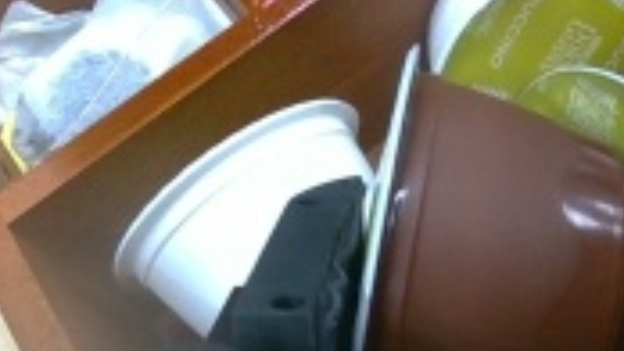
Q1. What's the z-distance of the reddish-brown wooden compartment box near (270, 62) from the camera? Report lengths in centimetres. Digits only.
A1. 14.5

Q2. pixel (478, 324) further than 5 cm from cam
Write 1 for yes and 0 for no.
A2. 1

Q3. Depth comparison between pixel (199, 84) and pixel (37, 109): which is farther?
A3. pixel (37, 109)

Q4. From the camera's point of view, which is nearer: pixel (87, 51) or pixel (439, 202)?
A4. pixel (439, 202)

Q5. Depth reading at pixel (213, 69)? Report lengths in centimetres. Digits only.
A5. 14.0

